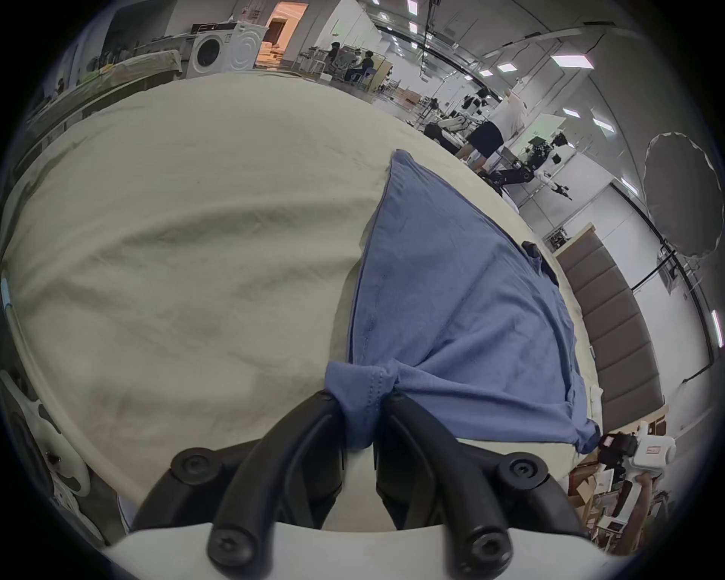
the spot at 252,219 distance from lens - 13.3 centimetres.
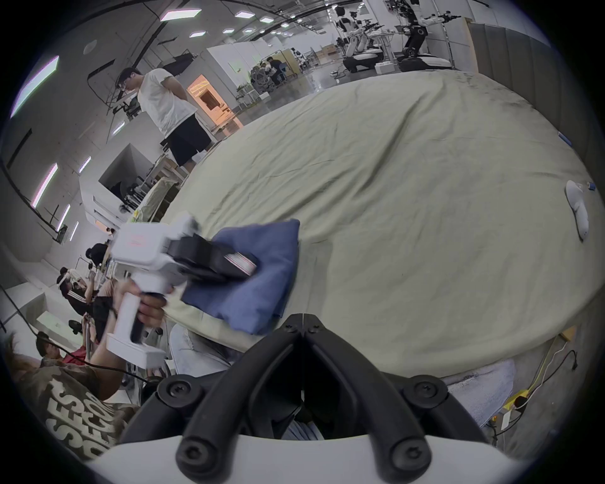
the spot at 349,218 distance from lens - 26.0 centimetres.
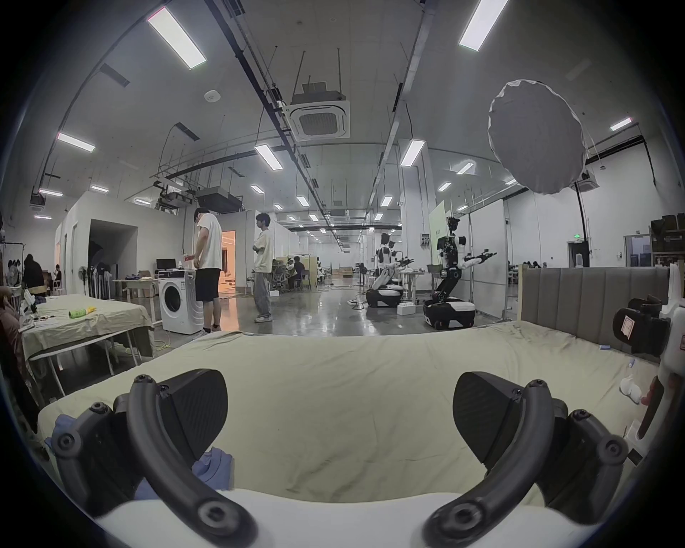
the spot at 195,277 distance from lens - 219.3 centimetres.
